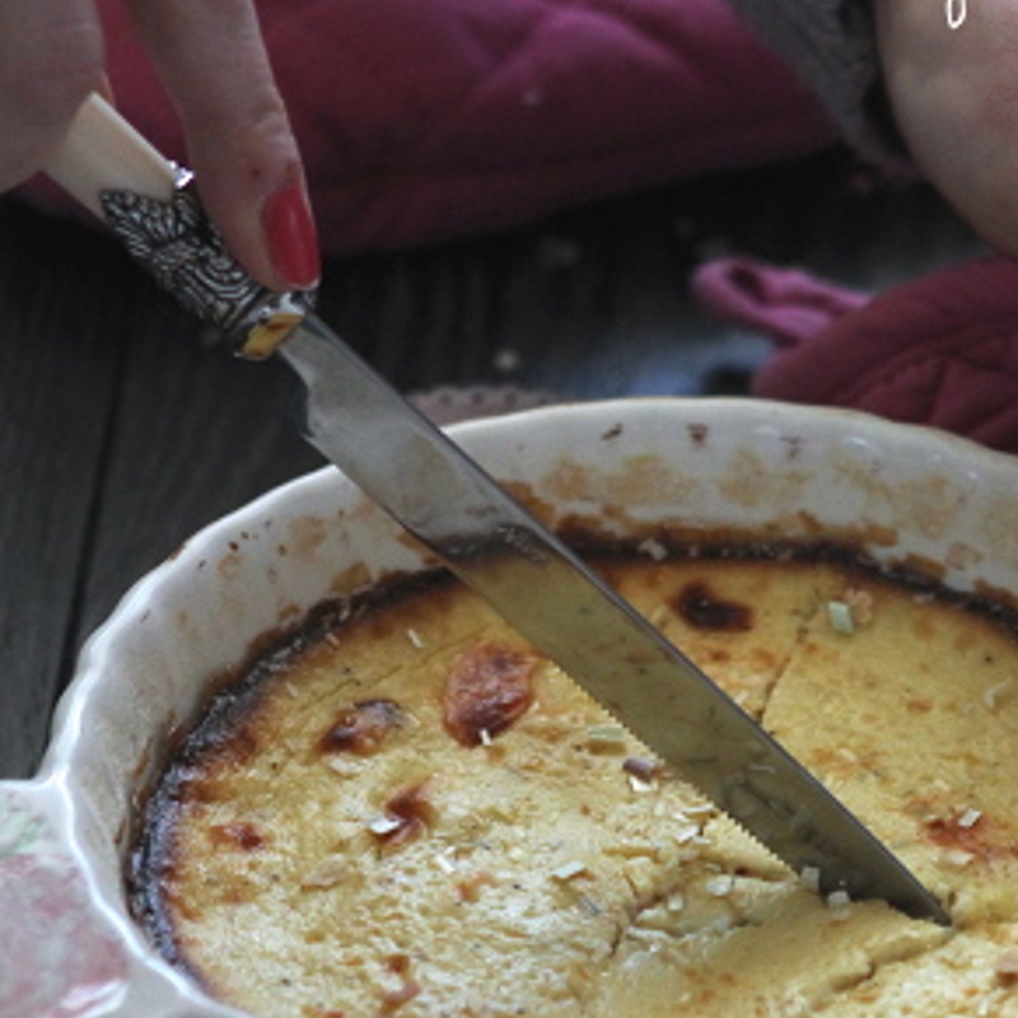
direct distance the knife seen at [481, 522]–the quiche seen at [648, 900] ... 3 in
